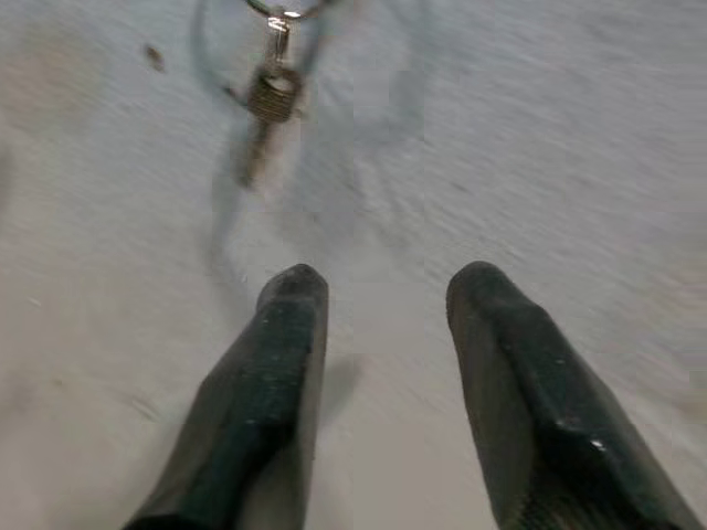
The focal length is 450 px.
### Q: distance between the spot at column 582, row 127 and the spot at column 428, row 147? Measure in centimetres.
4.1

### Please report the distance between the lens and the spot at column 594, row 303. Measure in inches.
5.0

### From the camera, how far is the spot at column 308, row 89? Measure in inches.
5.5

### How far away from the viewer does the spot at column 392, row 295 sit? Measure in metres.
0.156

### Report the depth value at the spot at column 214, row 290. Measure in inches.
7.7

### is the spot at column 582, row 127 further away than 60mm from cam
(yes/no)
Yes.

